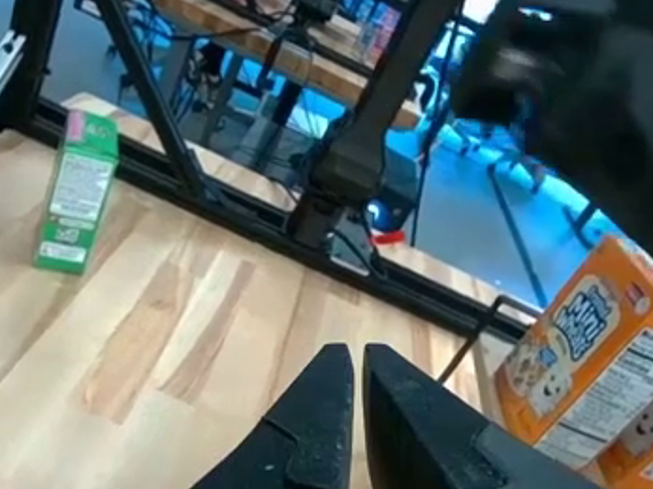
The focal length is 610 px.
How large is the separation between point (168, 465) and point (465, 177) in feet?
14.024

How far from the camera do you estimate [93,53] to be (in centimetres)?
286.7

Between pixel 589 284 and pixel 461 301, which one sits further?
pixel 461 301

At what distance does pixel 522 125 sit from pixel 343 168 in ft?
1.464

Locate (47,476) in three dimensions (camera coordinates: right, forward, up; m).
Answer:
(-0.174, 0.369, -0.145)

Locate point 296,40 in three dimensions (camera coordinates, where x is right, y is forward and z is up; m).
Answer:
(-0.082, 1.678, 0.551)

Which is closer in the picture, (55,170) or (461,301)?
(55,170)

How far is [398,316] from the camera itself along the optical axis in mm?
730

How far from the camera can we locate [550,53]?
0.213 m

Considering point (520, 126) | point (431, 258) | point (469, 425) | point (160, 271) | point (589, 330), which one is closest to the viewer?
point (469, 425)

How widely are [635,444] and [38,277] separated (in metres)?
0.464

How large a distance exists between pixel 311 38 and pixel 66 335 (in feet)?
4.768

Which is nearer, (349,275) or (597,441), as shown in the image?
(597,441)

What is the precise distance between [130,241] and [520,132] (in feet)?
1.554

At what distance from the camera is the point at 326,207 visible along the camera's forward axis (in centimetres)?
71.0

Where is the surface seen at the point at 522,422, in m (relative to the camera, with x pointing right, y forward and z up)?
(0.115, 0.357, -0.105)

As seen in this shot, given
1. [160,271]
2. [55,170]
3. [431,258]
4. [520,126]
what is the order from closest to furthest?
1. [520,126]
2. [55,170]
3. [160,271]
4. [431,258]

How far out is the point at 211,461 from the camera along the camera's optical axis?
435 millimetres

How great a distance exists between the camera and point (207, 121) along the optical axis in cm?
273.1

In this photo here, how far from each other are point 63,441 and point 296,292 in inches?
12.77

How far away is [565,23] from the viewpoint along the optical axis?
206 millimetres

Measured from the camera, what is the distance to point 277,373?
548 mm

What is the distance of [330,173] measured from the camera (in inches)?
26.55
